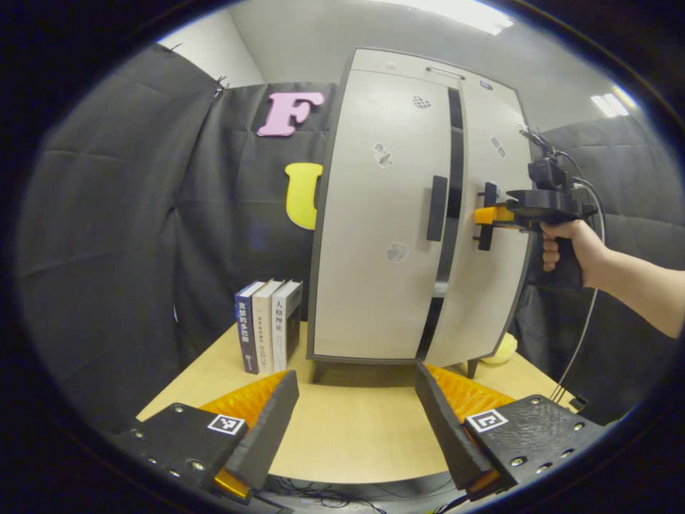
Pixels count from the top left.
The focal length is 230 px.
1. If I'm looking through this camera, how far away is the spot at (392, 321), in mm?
Looks like 468 mm.
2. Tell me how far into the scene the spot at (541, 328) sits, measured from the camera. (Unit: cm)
Approximately 77.3 cm.
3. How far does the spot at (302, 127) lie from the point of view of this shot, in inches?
Somewhere near 32.0 in.
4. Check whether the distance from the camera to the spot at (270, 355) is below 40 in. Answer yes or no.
yes
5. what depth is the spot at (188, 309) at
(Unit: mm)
Its depth is about 836 mm.
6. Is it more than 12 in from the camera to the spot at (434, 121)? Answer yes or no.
yes
